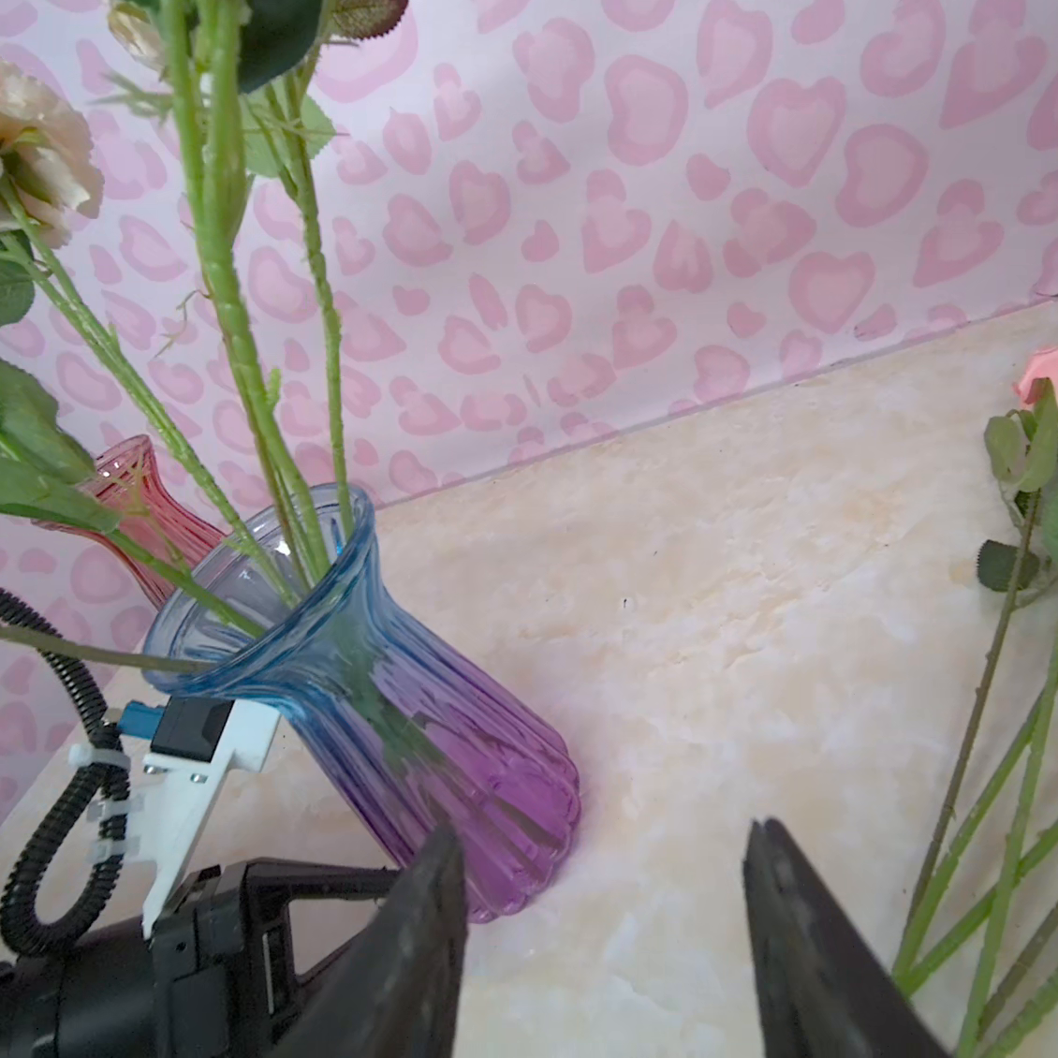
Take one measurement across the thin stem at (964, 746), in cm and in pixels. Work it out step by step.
True size ≈ 23.4 cm
Opposite edges: (906, 959), (1034, 492)
Size in pixels = √((1034 - 906)² + (959 - 492)²) = 484 px
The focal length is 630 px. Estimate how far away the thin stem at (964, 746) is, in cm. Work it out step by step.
Distance from the camera = focal length · true size / size in pixels = 630 · 23.4 / 484 = 30.5 cm
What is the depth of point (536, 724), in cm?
34.3
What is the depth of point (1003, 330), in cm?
51.3
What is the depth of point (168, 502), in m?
0.526
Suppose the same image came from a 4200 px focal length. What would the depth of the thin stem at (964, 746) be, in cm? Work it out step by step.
Distance from the camera = focal length · true size / size in pixels = 4200 · 23.4 / 484 = 203.1 cm
